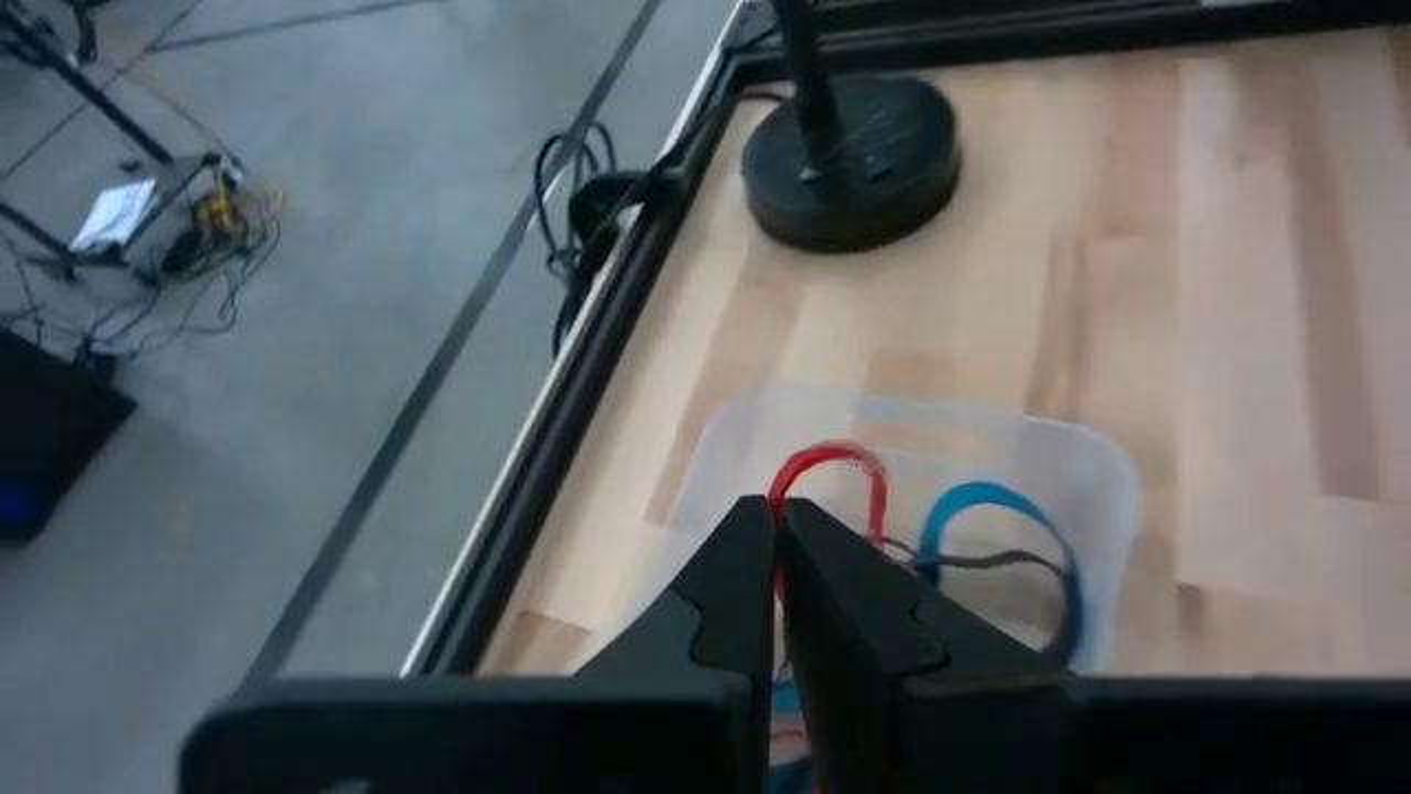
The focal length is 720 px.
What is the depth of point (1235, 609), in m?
0.246
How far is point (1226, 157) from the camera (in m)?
0.350
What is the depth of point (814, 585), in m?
0.080
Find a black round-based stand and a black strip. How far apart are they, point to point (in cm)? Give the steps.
Black round-based stand: pixel (841, 206), depth ≈ 38.2 cm
Black strip: pixel (340, 539), depth ≈ 161.0 cm
Offset in the image plane ≈ 100.0 cm
Depth offset = 161.0 - 38.2 = 122.8 cm
Straight-line distance = √(offset in the image plane² + depth offset²) = √(100.0² + 122.8²) = 158.4 cm
